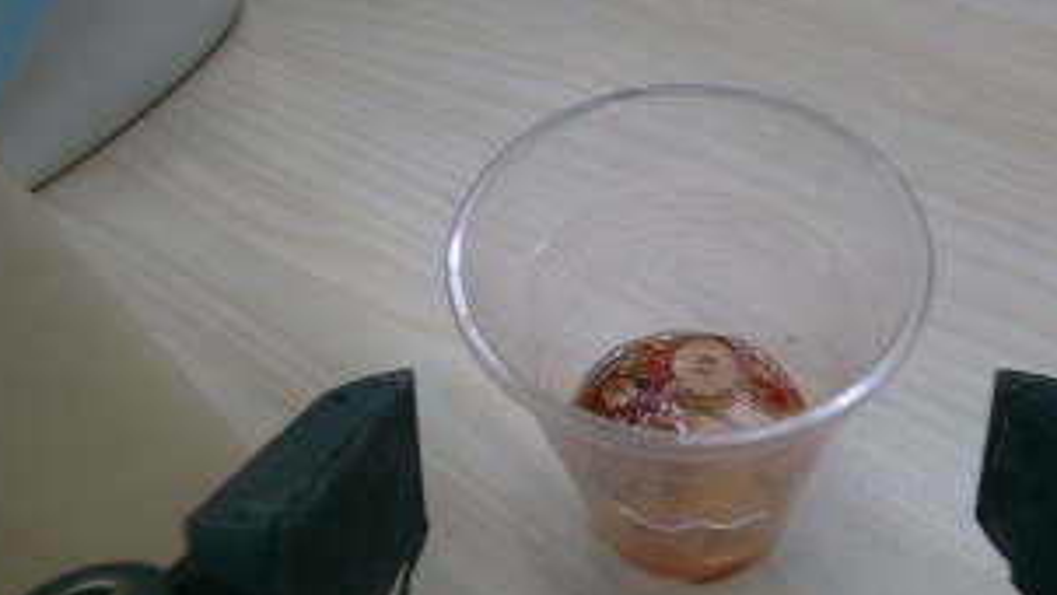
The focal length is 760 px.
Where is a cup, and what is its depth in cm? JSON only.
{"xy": [687, 211], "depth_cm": 15.2}
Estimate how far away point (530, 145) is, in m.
0.127
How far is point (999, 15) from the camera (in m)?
0.286
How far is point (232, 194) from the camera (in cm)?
26.1
